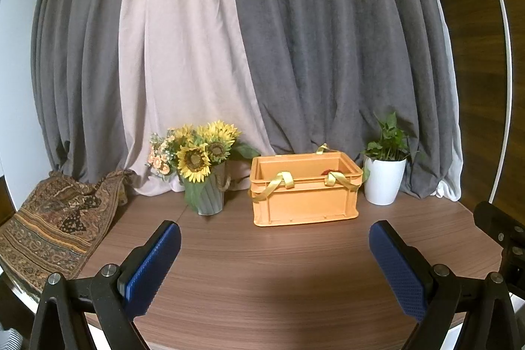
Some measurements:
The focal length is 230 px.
- Looking through the camera, how would the orange crate at (313, 202) have to move, left/right, up/down and forward/back, to end up at the potted plant at (386, 156)?
A) right by 0.242 m / down by 0.118 m / forward by 0.067 m
B) left by 0.242 m / up by 0.118 m / forward by 0.067 m
C) left by 0.242 m / down by 0.118 m / forward by 0.067 m
D) right by 0.242 m / up by 0.118 m / forward by 0.067 m
- D
- Is the orange crate at (313, 202) too wide relative to a 0.14 m gripper opening?
A) No
B) Yes
- B
